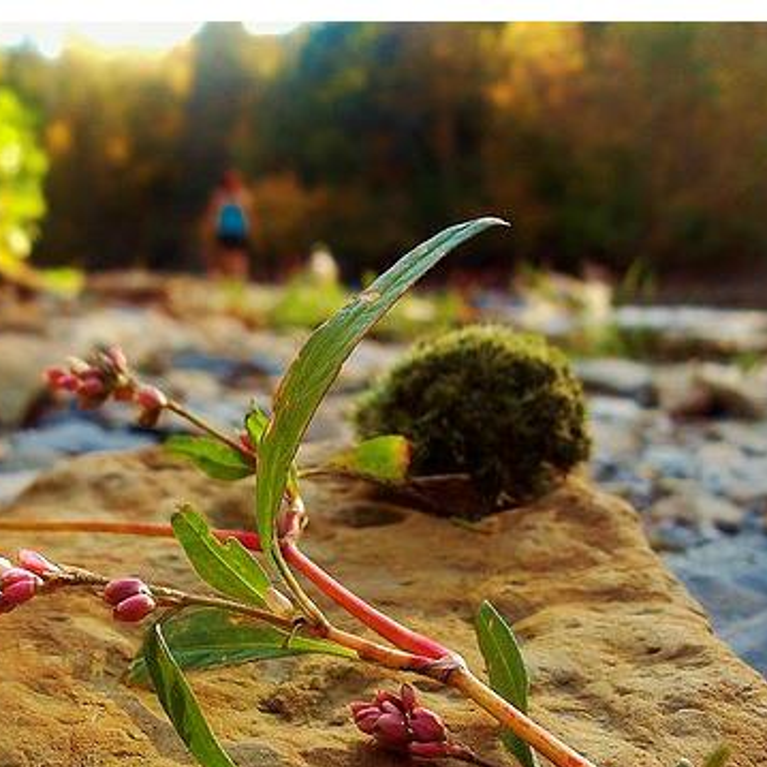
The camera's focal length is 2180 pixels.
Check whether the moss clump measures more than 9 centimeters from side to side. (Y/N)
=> N.
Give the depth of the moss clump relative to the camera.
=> Around 42.2 centimeters.
